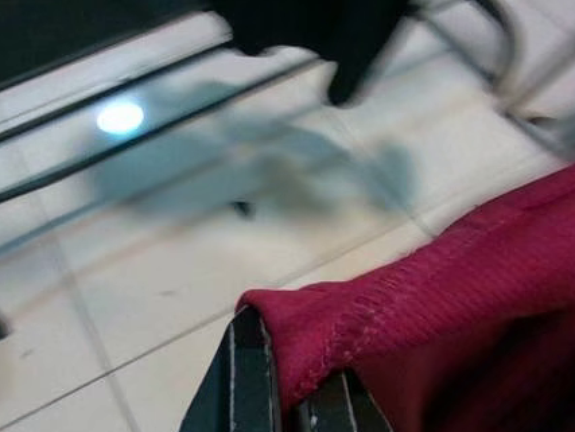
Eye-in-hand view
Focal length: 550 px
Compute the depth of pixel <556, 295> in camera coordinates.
~8.5 cm
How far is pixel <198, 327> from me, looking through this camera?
~86.1 cm
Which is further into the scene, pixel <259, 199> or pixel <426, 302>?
pixel <259, 199>
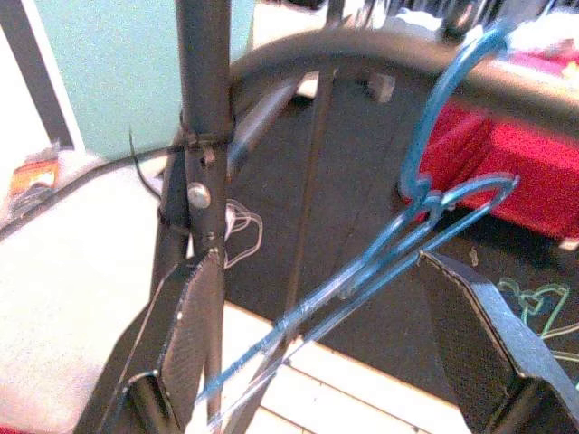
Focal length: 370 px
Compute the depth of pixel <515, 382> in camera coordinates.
~6.5 cm
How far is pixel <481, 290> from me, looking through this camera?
~8.2 cm
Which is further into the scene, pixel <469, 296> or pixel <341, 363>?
pixel <341, 363>
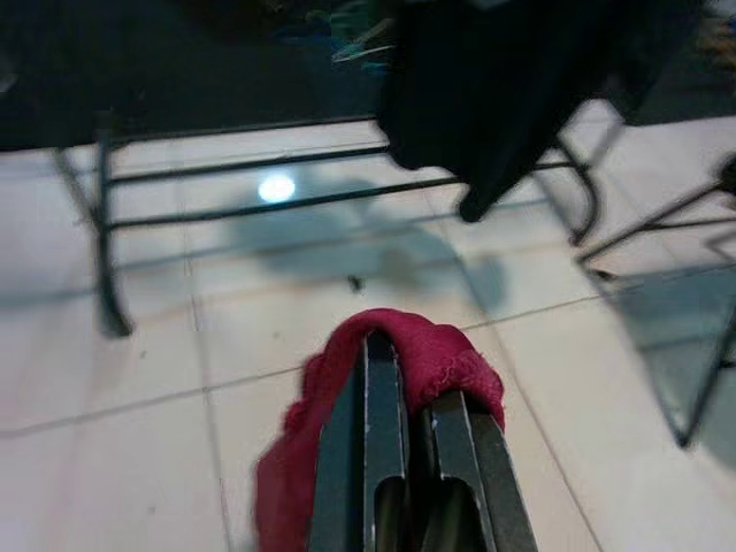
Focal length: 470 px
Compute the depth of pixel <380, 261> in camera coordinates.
~105.5 cm
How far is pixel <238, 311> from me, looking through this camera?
~93.6 cm
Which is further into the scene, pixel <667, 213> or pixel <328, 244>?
pixel <328, 244>
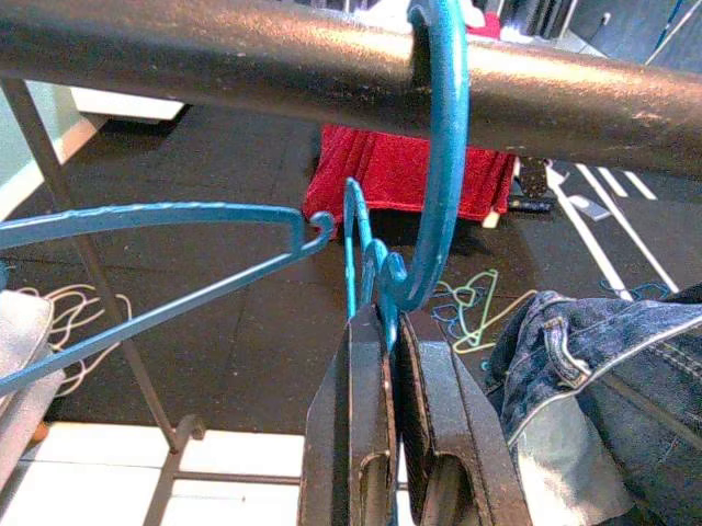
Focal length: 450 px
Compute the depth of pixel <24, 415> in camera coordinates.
~73.6 cm
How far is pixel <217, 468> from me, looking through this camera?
~90.9 cm
